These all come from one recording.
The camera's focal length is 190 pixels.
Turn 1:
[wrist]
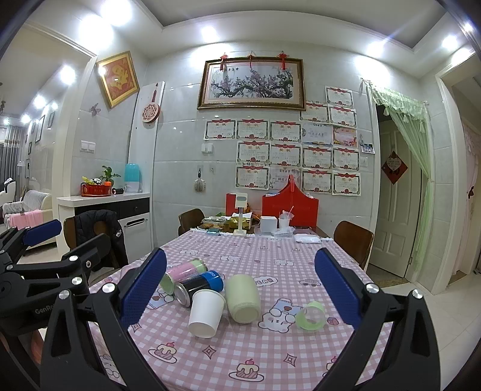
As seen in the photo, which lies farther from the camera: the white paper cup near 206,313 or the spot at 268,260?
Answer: the spot at 268,260
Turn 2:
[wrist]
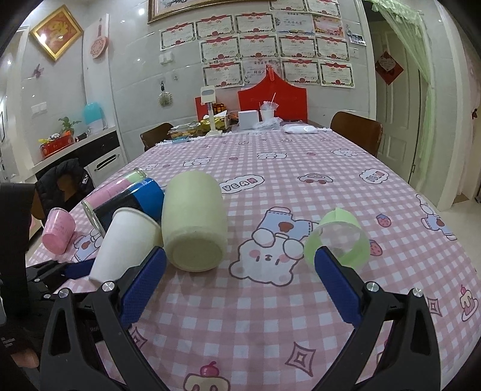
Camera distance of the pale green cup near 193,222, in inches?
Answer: 6.2 inches
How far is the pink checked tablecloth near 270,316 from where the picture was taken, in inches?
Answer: 5.3 inches
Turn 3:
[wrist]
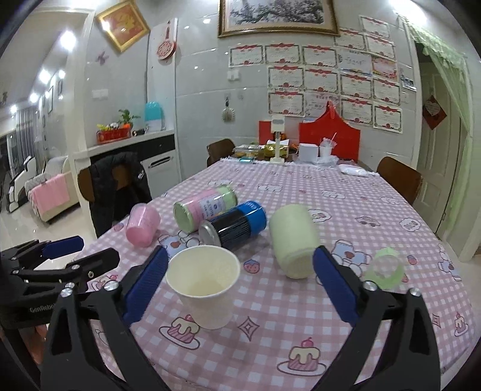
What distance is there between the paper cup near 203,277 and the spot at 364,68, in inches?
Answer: 61.2 inches
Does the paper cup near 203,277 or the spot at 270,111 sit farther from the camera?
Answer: the spot at 270,111
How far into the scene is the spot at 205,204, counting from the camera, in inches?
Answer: 14.2 inches
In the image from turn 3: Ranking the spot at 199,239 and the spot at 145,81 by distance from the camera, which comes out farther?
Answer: the spot at 145,81
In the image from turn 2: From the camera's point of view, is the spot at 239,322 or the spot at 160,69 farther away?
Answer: the spot at 160,69
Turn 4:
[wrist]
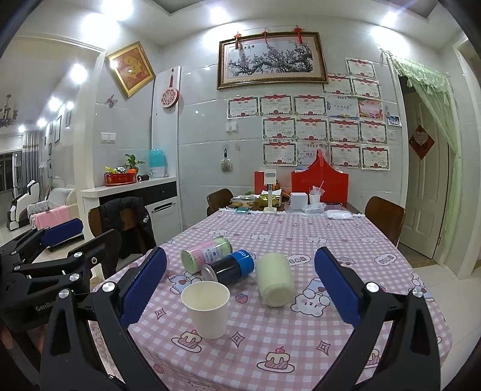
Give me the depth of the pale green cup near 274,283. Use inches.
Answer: 11.9 inches
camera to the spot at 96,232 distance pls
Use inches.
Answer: 30.4 inches
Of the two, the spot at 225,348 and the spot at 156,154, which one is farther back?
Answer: the spot at 156,154
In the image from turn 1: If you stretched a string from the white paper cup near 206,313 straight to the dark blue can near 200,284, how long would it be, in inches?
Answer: 4.0 inches
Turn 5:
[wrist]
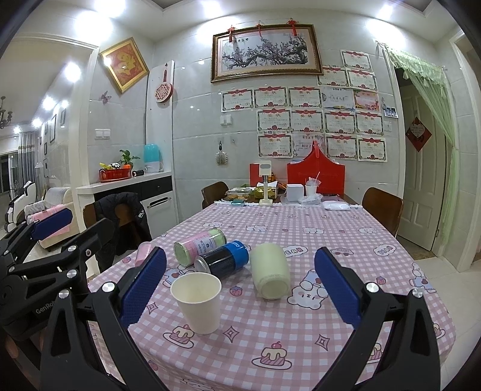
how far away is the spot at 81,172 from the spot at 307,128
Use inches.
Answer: 69.9 inches
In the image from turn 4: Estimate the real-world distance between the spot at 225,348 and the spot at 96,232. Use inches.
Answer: 36.9 inches
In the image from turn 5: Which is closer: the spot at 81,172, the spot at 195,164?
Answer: the spot at 81,172
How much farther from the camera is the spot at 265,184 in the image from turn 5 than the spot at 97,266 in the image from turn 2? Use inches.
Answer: 33.6 inches
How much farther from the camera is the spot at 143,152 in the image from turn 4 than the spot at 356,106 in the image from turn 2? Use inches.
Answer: 22.5 inches
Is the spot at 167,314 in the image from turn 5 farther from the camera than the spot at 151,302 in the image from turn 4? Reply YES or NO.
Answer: NO
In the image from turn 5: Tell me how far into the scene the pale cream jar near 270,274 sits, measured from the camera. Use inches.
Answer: 11.6 inches
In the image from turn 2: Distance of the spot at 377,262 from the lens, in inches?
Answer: 6.1 inches
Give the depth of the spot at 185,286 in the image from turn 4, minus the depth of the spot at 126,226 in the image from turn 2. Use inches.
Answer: 8.7 inches
